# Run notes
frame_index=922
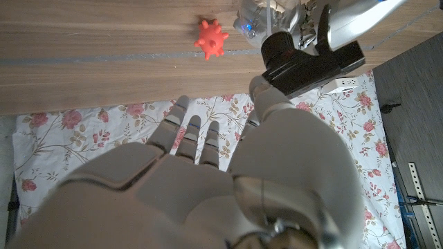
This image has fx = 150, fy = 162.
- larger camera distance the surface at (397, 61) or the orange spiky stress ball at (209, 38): surface at (397, 61)
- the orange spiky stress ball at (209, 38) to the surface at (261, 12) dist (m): 0.12
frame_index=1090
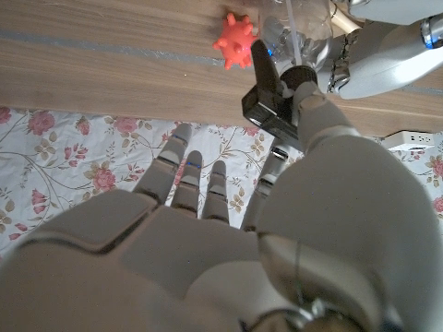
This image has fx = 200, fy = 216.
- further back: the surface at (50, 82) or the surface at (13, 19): surface at (50, 82)
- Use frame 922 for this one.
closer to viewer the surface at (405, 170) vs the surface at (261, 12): surface at (261, 12)
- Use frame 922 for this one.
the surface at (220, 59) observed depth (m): 0.43
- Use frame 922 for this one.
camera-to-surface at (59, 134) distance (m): 0.52
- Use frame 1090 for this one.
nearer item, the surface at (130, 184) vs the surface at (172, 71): surface at (172, 71)
